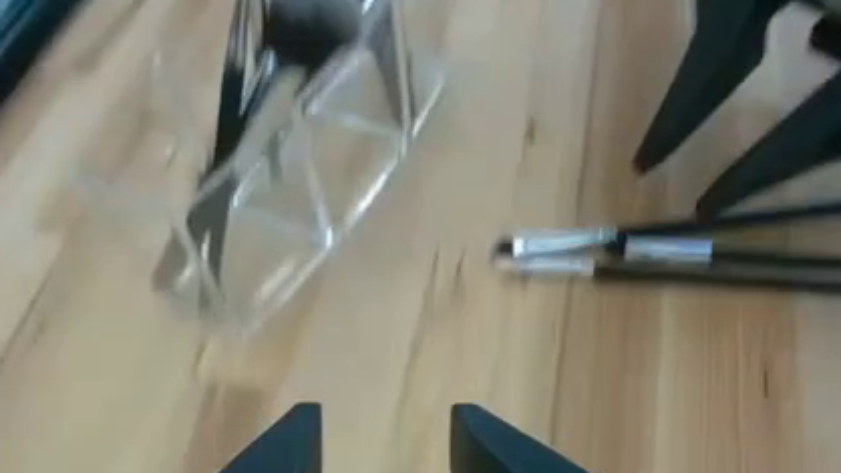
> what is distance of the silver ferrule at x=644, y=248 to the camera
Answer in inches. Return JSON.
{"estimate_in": 10.0}
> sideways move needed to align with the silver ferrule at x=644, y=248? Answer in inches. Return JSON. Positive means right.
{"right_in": 4.4}
